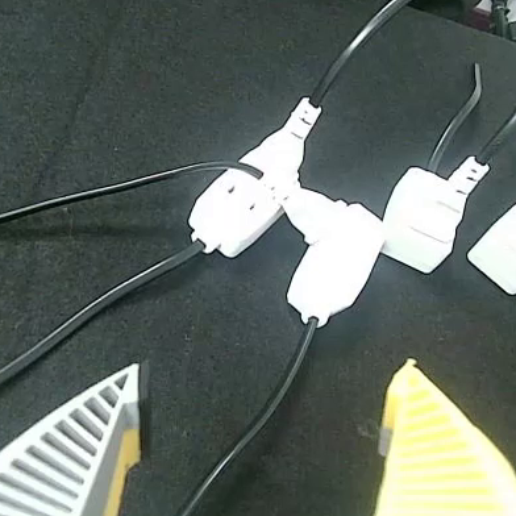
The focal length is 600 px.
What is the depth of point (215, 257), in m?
0.263
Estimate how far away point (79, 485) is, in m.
0.097
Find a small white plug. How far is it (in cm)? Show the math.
Position in the image: (342, 234)
Opposite edges: (332, 200), (337, 312)
Span in pixels = √((337 - 332)² + (312 - 200)²) = 112 px
Real span ≈ 4.9 cm
Distance = focal length × real span / span in pixels = 600 × 4.9 / 112 = 26.2 cm
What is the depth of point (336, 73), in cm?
24.0
